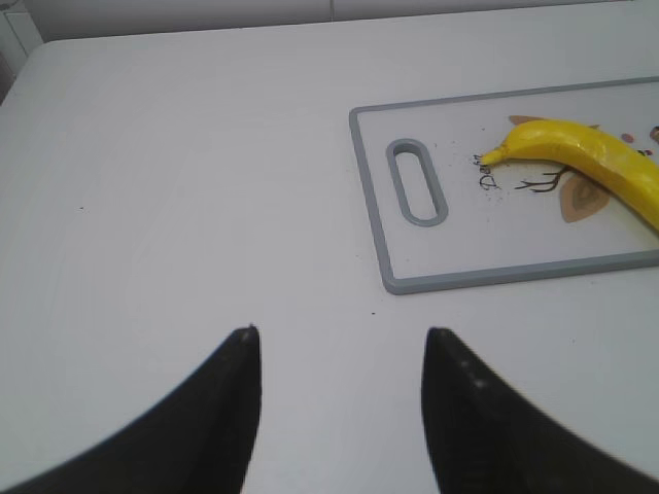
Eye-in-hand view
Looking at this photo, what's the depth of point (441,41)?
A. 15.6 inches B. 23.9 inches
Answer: B
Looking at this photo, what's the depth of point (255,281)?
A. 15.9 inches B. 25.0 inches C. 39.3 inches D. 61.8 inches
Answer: A
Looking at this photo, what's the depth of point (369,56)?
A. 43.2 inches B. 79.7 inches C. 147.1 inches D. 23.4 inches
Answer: D
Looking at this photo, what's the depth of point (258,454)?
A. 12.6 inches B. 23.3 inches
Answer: A
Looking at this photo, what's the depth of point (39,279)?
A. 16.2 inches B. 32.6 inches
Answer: A
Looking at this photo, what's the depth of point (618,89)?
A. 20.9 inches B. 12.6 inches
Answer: A
